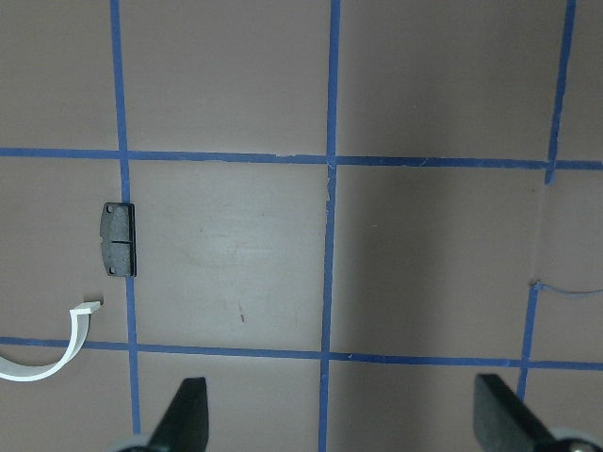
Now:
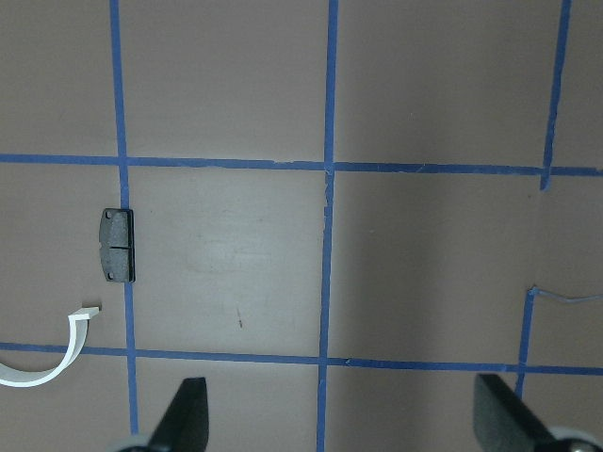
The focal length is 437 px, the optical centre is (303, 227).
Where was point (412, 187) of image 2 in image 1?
[415, 181]
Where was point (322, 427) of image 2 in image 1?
[324, 421]
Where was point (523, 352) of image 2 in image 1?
[526, 347]
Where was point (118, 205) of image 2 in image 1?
[119, 199]
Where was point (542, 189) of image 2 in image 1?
[546, 183]
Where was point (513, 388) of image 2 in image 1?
[516, 385]
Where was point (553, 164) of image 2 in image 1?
[558, 157]
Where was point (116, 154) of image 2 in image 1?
[117, 148]
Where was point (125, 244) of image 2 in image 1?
[127, 238]
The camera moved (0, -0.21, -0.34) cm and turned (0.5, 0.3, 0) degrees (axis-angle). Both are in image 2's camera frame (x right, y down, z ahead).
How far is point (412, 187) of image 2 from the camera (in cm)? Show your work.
In image 1: (415, 181)
Lens distortion: small
With the camera's turn undone = (415, 181) rotated by (-0.5, -0.3, 0) degrees = (412, 185)
Shift in y = 185 − 187 = -2 px, too small to triangulate
Estimated depth ≈ 49.5 cm
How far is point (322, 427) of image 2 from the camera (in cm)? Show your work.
In image 1: (324, 421)
Lens distortion: small
With the camera's turn undone = (324, 421) rotated by (-0.5, -0.3, 0) degrees = (322, 426)
Shift in y = 426 − 427 = -1 px, too small to triangulate
Estimated depth ≈ 55.1 cm
